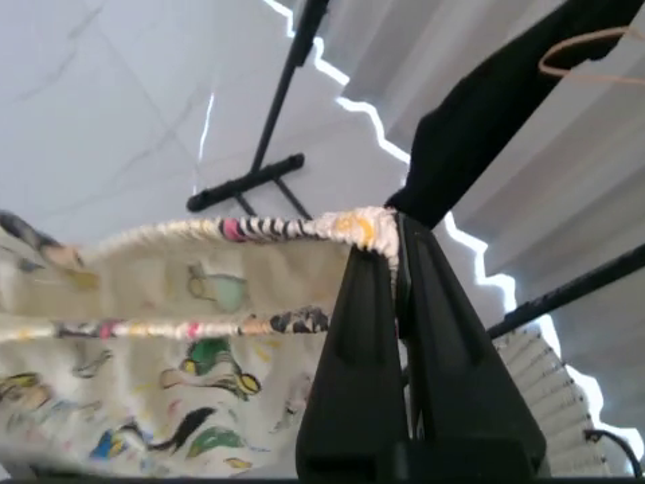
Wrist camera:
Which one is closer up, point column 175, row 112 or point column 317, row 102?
point column 175, row 112
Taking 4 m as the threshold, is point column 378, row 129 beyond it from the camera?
nope
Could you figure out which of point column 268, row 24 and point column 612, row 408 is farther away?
point column 268, row 24
